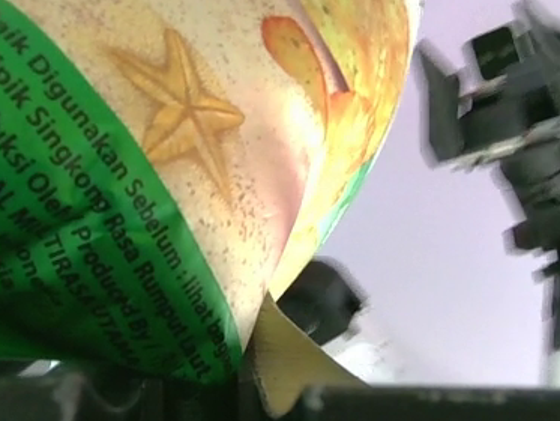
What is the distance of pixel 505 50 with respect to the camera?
0.490m

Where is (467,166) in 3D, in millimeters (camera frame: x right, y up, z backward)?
(131, 32, -432)

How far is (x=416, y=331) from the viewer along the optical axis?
884 mm

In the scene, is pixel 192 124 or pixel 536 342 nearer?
pixel 192 124

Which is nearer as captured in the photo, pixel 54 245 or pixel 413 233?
pixel 54 245

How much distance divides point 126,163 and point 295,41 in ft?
0.177

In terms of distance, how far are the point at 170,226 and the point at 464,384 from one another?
51 mm

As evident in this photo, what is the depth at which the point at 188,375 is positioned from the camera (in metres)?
0.088

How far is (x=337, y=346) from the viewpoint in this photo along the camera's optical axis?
1.788 feet

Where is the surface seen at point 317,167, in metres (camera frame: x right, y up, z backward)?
(0.008, 0.009, -0.128)

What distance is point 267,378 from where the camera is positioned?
77mm

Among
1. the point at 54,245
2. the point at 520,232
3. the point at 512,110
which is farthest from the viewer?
the point at 520,232

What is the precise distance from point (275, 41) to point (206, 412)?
66 millimetres

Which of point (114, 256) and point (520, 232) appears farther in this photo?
point (520, 232)

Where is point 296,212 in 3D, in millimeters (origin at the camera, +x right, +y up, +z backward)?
(3, 0, -114)

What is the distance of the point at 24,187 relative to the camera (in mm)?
69

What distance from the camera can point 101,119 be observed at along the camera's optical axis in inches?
2.90

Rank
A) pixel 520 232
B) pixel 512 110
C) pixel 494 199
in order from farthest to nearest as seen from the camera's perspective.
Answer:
pixel 494 199 → pixel 520 232 → pixel 512 110

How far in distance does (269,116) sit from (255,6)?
0.021m

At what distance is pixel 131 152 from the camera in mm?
76

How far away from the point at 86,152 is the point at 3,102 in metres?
0.012

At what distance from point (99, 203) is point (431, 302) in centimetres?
82.8

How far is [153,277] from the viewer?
0.258 ft
